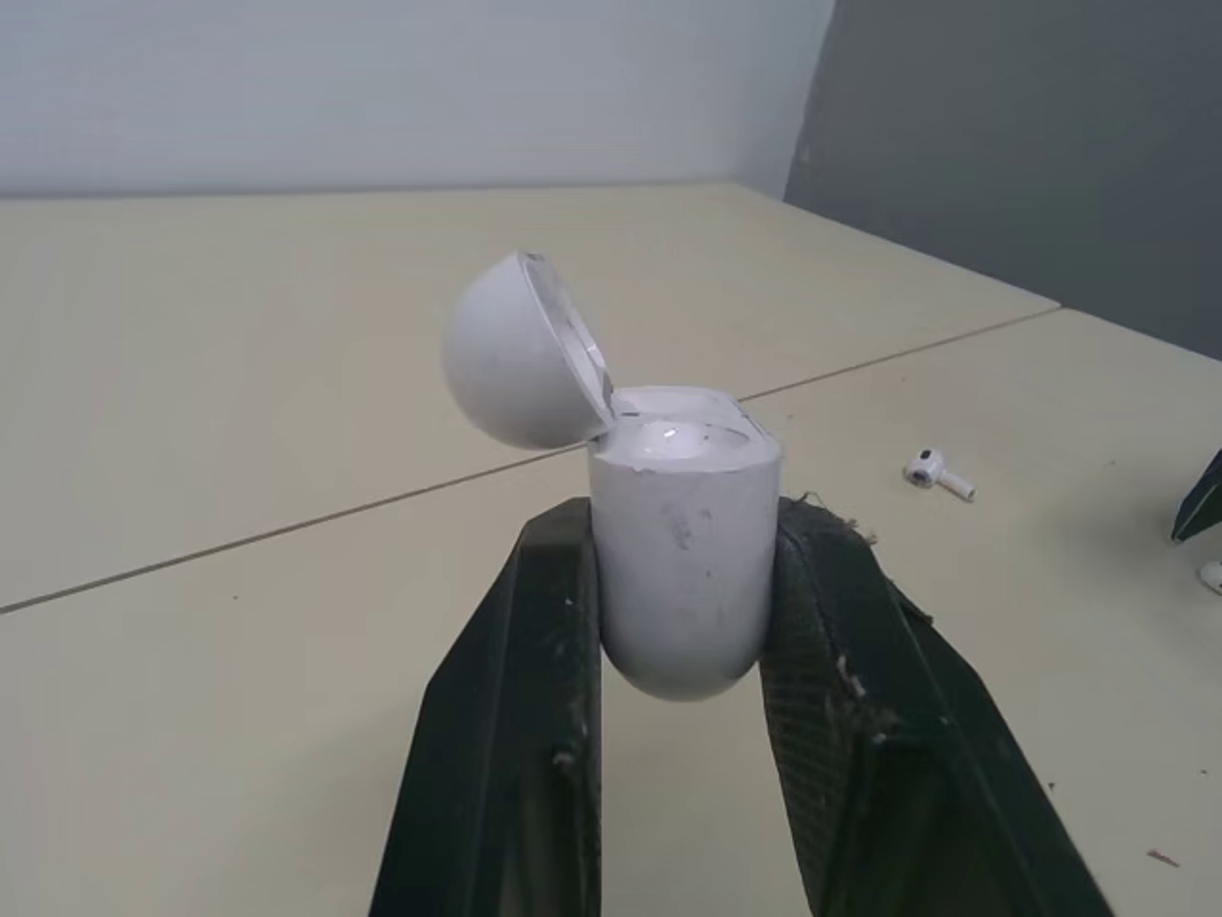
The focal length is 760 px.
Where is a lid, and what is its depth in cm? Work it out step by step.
Pixel: (527, 381)
Edge pixels: (476, 280), (565, 445)
Size in pixels = sqrt((565 - 476)^2 + (445 - 280)^2) = 187 px
Actual size ≈ 1.9 cm
Depth = focal length * actual size / size in pixels = 760 * 1.9 / 187 = 7.7 cm
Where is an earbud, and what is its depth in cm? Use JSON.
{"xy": [927, 469], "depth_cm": 32.1}
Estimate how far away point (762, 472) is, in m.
0.075
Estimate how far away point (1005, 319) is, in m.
0.571
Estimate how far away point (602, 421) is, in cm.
7.7
